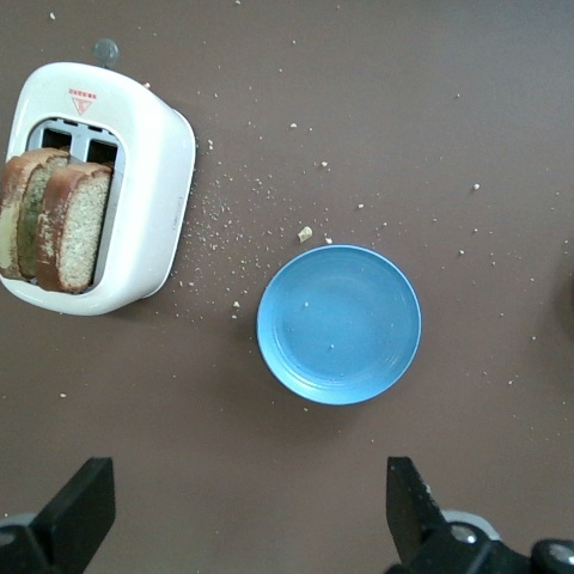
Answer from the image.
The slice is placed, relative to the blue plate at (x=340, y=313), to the left in this shot.
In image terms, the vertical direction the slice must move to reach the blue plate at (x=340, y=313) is down.
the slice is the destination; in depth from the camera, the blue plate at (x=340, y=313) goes closer
